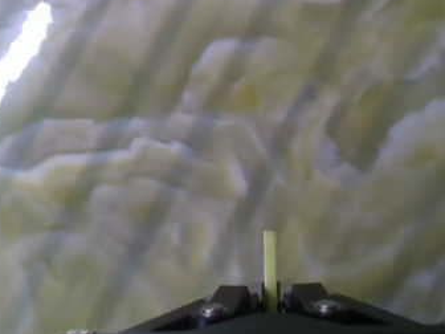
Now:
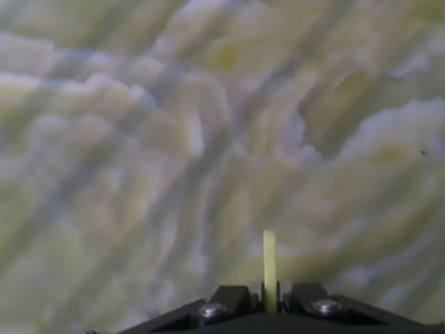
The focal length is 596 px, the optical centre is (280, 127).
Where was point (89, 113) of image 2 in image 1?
[137, 176]
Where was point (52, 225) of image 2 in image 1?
[125, 286]
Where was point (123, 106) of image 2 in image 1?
[166, 163]
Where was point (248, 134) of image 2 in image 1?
[285, 164]
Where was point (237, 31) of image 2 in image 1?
[254, 70]
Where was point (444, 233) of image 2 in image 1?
out of view
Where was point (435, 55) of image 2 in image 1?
out of view
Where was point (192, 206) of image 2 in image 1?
[248, 242]
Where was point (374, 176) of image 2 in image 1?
[413, 179]
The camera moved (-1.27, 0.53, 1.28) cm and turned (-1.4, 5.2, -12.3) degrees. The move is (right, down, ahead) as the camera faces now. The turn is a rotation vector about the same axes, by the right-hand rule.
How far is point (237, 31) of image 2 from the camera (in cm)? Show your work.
Same point in image 1: (254, 70)
Lens distortion: small
Corrected for the turn = (254, 70) rotated by (1.4, -5.2, 12.3) degrees = (214, 45)
Parallax in x = 214 − 237 = -23 px
Pixels from centre = 214 − 280 = -66 px
Depth = (focal length × move right − pixels from centre × move ahead) ÷ parallax = (596 × (-1.27) − (-66) × 1.28) ÷ (-23) = (-756.92 − (-84.48)) ÷ (-23) = -672.44 ÷ (-23) = 29.2 cm
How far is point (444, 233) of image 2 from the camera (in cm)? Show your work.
Same point in image 1: out of view, so can't triangulate
Estimated depth ≈ 28.5 cm
